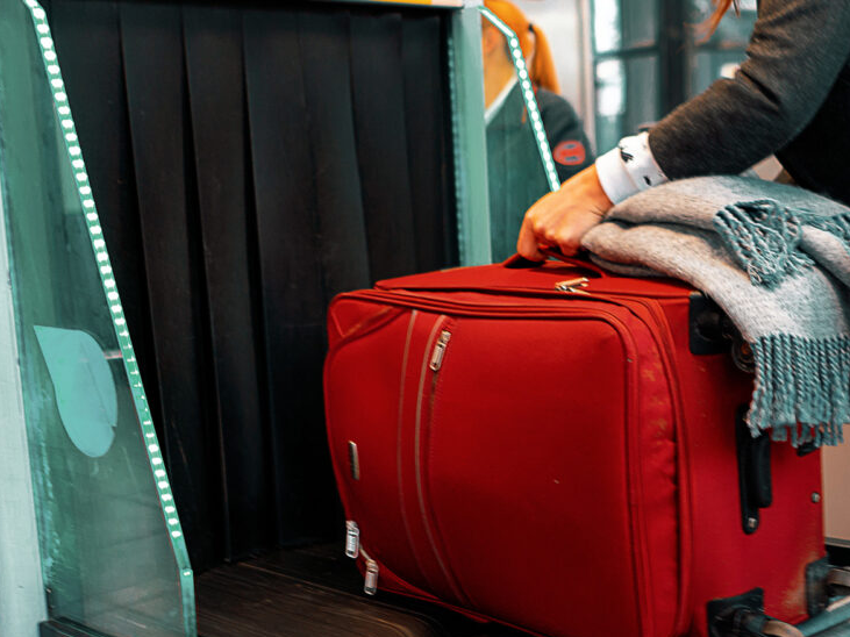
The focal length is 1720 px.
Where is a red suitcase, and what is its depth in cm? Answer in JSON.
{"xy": [568, 463], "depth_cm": 202.2}
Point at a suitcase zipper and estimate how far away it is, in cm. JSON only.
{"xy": [420, 446], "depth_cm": 221.0}
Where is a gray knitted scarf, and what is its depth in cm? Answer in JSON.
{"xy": [786, 292], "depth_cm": 200.9}
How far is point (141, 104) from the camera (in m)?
2.569
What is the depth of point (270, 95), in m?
2.721
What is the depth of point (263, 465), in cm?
277.0
